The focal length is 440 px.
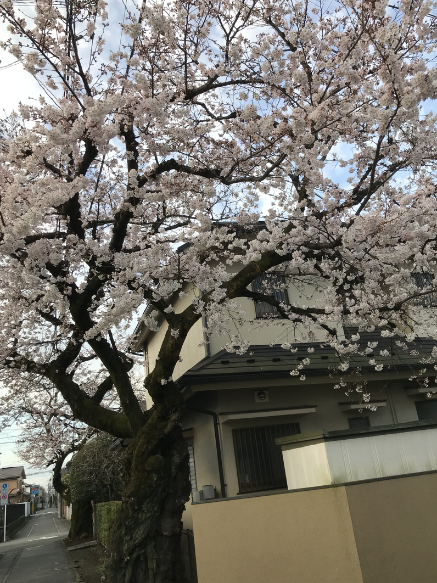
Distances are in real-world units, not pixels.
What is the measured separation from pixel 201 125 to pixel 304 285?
5.14 meters

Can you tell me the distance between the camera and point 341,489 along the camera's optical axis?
4202 millimetres

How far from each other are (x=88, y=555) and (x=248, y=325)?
28.5 ft

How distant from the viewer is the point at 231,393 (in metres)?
7.88

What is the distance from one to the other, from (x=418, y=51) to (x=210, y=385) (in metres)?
5.38

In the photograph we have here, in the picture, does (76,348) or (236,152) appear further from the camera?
(76,348)

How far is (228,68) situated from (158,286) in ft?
9.62

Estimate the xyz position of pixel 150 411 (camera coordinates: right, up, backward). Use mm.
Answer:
(-996, -1773, -6518)

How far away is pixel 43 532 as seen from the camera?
26.3 m

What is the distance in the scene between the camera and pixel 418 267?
7.13 m

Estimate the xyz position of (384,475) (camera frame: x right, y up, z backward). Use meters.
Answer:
(1.71, -1.89, -4.52)

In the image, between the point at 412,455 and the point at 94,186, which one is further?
the point at 94,186

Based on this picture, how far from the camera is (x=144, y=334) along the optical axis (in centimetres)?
1336

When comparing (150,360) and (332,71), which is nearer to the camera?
(332,71)

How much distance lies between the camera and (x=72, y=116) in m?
5.11

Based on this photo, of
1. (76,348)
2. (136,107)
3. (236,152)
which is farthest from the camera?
(76,348)

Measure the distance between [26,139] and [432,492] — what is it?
5725 mm

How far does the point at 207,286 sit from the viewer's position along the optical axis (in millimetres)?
6581

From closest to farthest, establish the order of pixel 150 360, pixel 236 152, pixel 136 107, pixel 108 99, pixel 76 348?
pixel 108 99 < pixel 136 107 < pixel 236 152 < pixel 76 348 < pixel 150 360

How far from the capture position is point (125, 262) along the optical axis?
231 inches

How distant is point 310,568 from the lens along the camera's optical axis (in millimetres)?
4391

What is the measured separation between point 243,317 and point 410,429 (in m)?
4.59

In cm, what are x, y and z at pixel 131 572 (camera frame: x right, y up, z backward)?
(-110, -355, -559)
